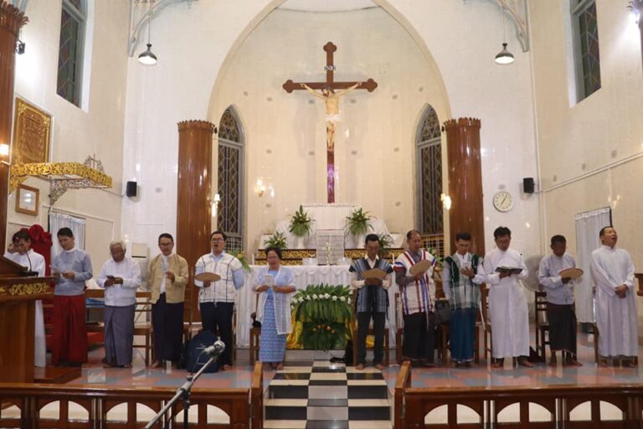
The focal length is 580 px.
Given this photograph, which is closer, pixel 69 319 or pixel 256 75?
pixel 69 319

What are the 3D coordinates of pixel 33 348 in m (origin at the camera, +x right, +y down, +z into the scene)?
(-2.55, 1.18, 5.14)

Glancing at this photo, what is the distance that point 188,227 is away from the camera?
11.4m

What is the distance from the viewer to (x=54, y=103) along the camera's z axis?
9.34m

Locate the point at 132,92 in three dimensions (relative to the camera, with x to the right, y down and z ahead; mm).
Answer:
(-3929, -2535, 12109)

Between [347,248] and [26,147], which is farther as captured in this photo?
[347,248]

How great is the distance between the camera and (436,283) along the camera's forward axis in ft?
26.9

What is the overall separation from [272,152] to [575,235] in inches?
295

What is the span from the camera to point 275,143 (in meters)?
14.7

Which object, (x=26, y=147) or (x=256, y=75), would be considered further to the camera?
(x=256, y=75)

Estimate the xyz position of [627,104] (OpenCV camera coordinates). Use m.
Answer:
(4.57, -1.64, 8.69)

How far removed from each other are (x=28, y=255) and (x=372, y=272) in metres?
3.96

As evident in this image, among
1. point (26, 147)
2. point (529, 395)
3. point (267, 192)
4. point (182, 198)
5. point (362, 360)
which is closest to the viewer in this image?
point (529, 395)

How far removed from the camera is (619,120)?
29.3 feet

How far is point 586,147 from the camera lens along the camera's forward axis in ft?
32.5

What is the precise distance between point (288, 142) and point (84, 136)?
5.62m

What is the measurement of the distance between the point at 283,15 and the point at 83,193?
24.2 ft

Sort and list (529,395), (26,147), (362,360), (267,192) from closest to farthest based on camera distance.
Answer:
(529,395) < (362,360) < (26,147) < (267,192)

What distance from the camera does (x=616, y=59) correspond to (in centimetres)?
902

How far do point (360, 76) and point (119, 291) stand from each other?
9949 millimetres

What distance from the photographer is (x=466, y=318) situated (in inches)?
258

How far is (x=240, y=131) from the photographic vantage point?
14352 mm

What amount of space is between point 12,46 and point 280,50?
8.25 meters
